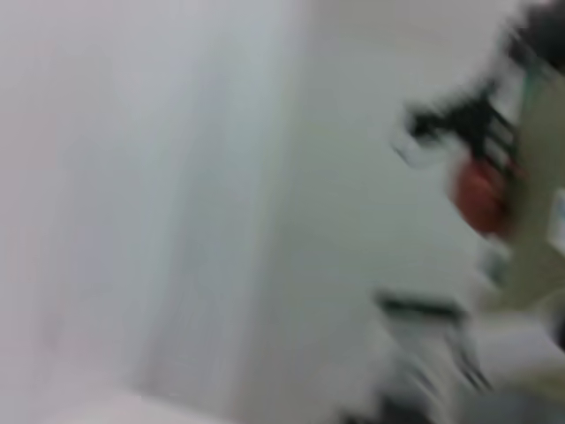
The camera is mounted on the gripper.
Estimate the real-world distance between the spot at (212, 364) and the spot at (207, 58).
Answer:
about 816 millimetres
From the camera, how far is the spot at (376, 177)?
Answer:
about 1677 millimetres
From the camera, how far is the spot at (148, 338)?
Answer:
about 1021 millimetres
Quick one: depth of the spot at (207, 58)?
Answer:
about 1016 millimetres
